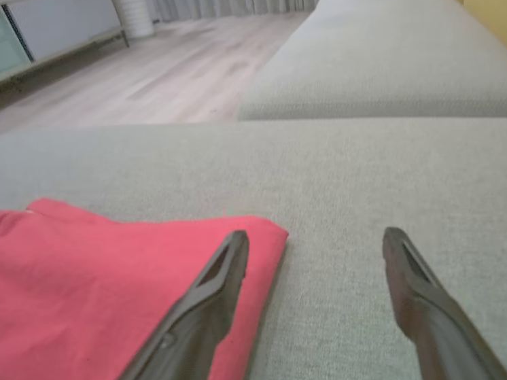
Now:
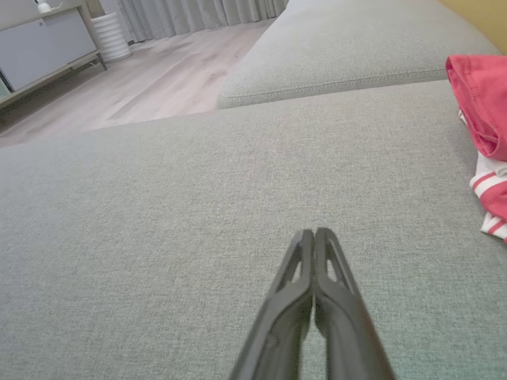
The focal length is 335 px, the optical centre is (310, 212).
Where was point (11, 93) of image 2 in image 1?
[31, 62]
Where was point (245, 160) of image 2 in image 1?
[268, 198]
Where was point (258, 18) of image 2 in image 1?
[286, 9]
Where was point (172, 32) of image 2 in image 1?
[198, 15]
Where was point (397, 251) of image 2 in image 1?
hidden
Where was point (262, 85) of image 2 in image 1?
[288, 96]
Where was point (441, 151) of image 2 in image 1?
[484, 219]
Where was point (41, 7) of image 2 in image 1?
out of view
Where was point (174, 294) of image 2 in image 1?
hidden
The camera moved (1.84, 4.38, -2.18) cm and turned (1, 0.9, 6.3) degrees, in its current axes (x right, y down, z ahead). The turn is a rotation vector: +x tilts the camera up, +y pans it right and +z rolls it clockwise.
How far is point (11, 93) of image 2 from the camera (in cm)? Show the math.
In image 1: (31, 62)
Lens distortion: too large to triangulate
Depth ≈ 194.1 cm
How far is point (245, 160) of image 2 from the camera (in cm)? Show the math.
In image 1: (268, 198)
Lens distortion: small
Corrected for the turn = (268, 198) rotated by (-1, -0.9, -6.3) degrees = (262, 209)
Parallax in y = 209 - 160 = 49 px
Pixels from centre = 209 - 212 = -3 px
Depth = (focal length * move down - pixels from centre * move ahead) / parallax = (335 * 4.38 - (-3) * (-2.18)) / 49 = (1467.3 - 6.54) / 49 = 1460.76 / 49 = 29.8 cm
